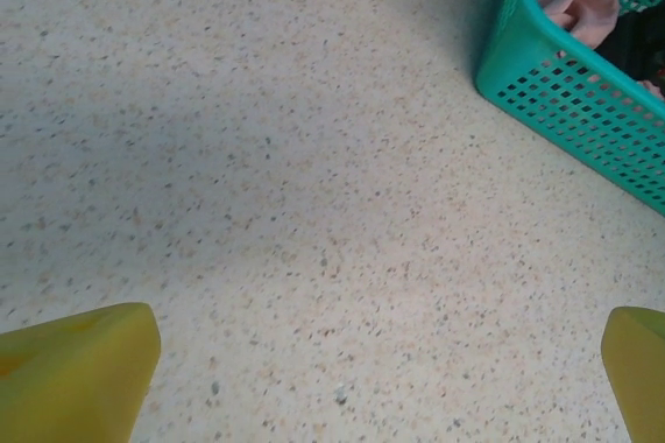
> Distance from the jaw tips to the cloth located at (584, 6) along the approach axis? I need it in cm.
34.5
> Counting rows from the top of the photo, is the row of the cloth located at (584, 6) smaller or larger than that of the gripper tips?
smaller
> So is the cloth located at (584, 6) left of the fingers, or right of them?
right
